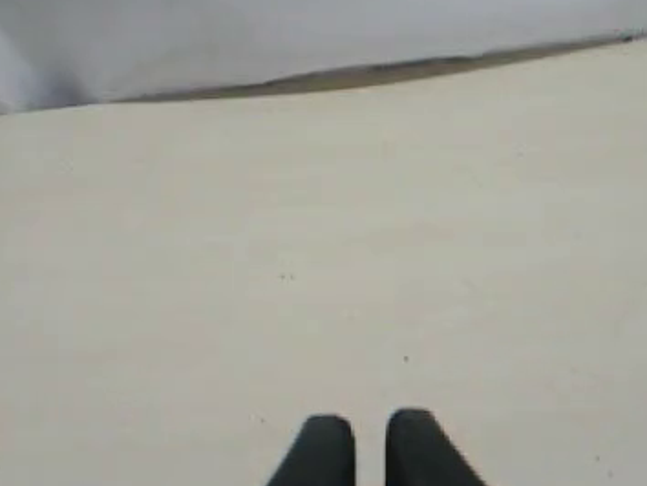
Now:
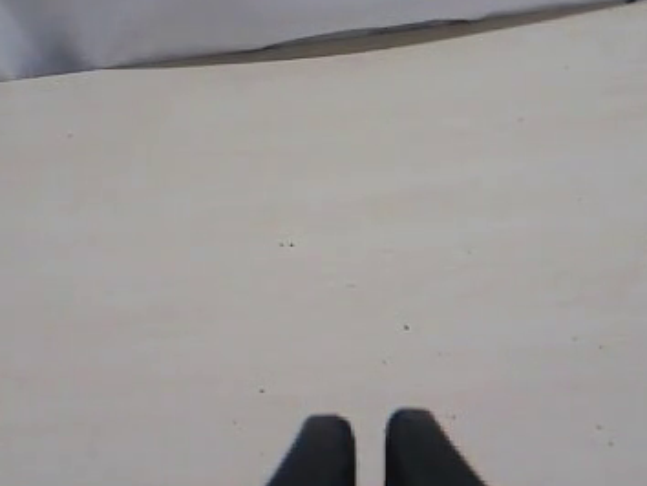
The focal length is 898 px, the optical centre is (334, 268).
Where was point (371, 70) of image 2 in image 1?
[371, 105]
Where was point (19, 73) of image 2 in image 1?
[23, 106]
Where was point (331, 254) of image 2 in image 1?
[332, 286]
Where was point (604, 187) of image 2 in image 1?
[601, 220]
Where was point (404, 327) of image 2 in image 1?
[404, 358]
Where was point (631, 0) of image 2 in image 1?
[628, 39]
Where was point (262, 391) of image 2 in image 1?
[262, 421]
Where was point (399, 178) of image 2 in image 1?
[398, 210]
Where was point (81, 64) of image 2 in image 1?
[84, 98]
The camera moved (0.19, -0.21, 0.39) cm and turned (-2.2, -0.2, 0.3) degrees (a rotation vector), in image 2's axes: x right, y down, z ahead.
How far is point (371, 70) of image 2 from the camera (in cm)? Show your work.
Match in image 1: (371, 105)
Lens distortion: small
Without the rotation = (371, 105) rotated by (2.2, 0.2, -0.3) degrees = (373, 69)
Disparity in x = 373 - 371 = 2 px, too small to triangulate
Depth by eye ≈ 67.5 cm
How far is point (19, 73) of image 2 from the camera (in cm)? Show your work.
Match in image 1: (23, 106)
Lens distortion: small
Without the rotation = (23, 106) rotated by (2.2, 0.2, -0.3) degrees = (23, 72)
Disparity in x = 23 - 19 = 4 px, too small to triangulate
Depth by eye ≈ 77.2 cm
